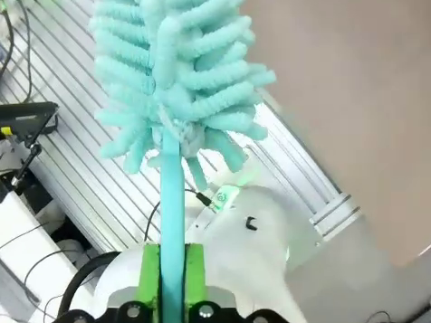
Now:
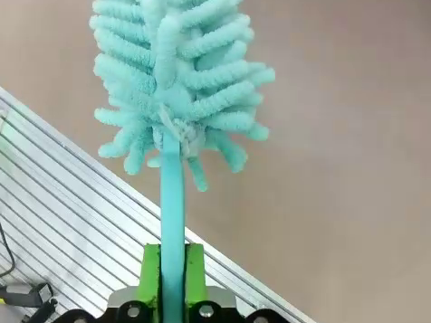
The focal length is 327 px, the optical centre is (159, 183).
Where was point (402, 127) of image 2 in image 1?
out of view
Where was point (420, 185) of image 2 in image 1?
[386, 7]
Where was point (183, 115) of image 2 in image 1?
moved
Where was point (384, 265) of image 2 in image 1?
[357, 73]
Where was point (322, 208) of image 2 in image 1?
[294, 4]
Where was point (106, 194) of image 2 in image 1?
hidden
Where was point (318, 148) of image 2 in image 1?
out of view
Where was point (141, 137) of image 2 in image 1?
moved
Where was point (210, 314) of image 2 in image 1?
on the gripper
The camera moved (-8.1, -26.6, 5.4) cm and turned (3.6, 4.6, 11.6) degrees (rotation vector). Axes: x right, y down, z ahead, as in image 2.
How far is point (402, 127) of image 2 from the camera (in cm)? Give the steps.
Same point in image 1: out of view, so can't triangulate
Depth by eye: about 28.5 cm
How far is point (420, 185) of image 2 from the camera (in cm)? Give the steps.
Same point in image 1: (386, 7)
Lens distortion: too large to triangulate
Depth by eye: about 29.4 cm
